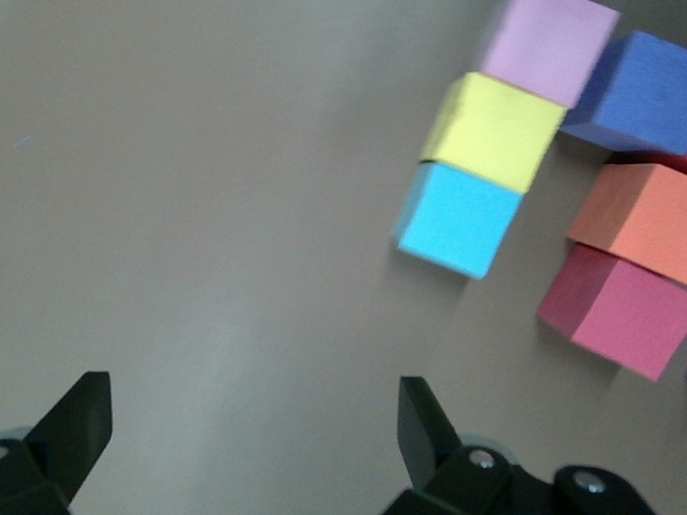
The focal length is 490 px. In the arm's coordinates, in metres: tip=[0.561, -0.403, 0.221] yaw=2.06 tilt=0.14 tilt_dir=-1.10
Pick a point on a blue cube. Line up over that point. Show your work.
Blue cube: at (632, 105)
Going straight down, the gripper lands at: (313, 270)
Error right in the picture: about 0.201 m
Error up in the picture: about 0.114 m
Picture right, in the arm's axes = (cos(yaw), sin(yaw)) = (cos(2.06), sin(2.06)) = (-0.470, 0.883)
Picture up, in the arm's axes = (-sin(yaw), cos(yaw)) = (-0.883, -0.470)
Move = error right * picture right + error up * picture up = 0.201 * (-0.470, 0.883) + 0.114 * (-0.883, -0.470) = (-0.195, 0.124) m
Goal = tip + move = (0.561, -0.403) + (-0.195, 0.124) = (0.366, -0.279) m
Length of the move = sqrt((-0.195)^2 + 0.124^2) = 0.231 m
Lined up before the move (within 0.02 m)? 0.231 >= 0.02, so no
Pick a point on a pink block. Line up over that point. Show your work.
Pink block: at (618, 309)
Going straight down, the gripper lands at: (313, 270)
Error right in the picture: about 0.199 m
Error up in the picture: about -0.014 m
Picture right, in the arm's axes = (cos(yaw), sin(yaw)) = (cos(2.06), sin(2.06)) = (-0.470, 0.883)
Picture up, in the arm's axes = (-sin(yaw), cos(yaw)) = (-0.883, -0.470)
Move = error right * picture right + error up * picture up = 0.199 * (-0.470, 0.883) + (-0.014) * (-0.883, -0.470) = (-0.081, 0.182) m
Goal = tip + move = (0.561, -0.403) + (-0.081, 0.182) = (0.480, -0.221) m
Length of the move = sqrt((-0.081)^2 + 0.182^2) = 0.199 m
Lined up before the move (within 0.02 m)? 0.199 >= 0.02, so no
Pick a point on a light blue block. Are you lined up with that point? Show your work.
Light blue block: at (455, 217)
Going straight down, the gripper lands at: (313, 270)
Error right in the picture: about 0.096 m
Error up in the picture: about 0.047 m
Picture right, in the arm's axes = (cos(yaw), sin(yaw)) = (cos(2.06), sin(2.06)) = (-0.470, 0.883)
Picture up, in the arm's axes = (-sin(yaw), cos(yaw)) = (-0.883, -0.470)
Move = error right * picture right + error up * picture up = 0.096 * (-0.470, 0.883) + 0.047 * (-0.883, -0.470) = (-0.087, 0.063) m
Goal = tip + move = (0.561, -0.403) + (-0.087, 0.063) = (0.474, -0.340) m
Length of the move = sqrt((-0.087)^2 + 0.063^2) = 0.107 m
Lined up (within 0.02 m)? 0.107 >= 0.02, so no
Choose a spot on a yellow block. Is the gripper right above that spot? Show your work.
Yellow block: at (494, 129)
Going straight down, the gripper lands at: (313, 270)
Error right in the picture: about 0.120 m
Error up in the picture: about 0.103 m
Picture right, in the arm's axes = (cos(yaw), sin(yaw)) = (cos(2.06), sin(2.06)) = (-0.470, 0.883)
Picture up, in the arm's axes = (-sin(yaw), cos(yaw)) = (-0.883, -0.470)
Move = error right * picture right + error up * picture up = 0.120 * (-0.470, 0.883) + 0.103 * (-0.883, -0.470) = (-0.147, 0.058) m
Goal = tip + move = (0.561, -0.403) + (-0.147, 0.058) = (0.414, -0.345) m
Length of the move = sqrt((-0.147)^2 + 0.058^2) = 0.158 m
Lined up (within 0.02 m)? 0.158 >= 0.02, so no
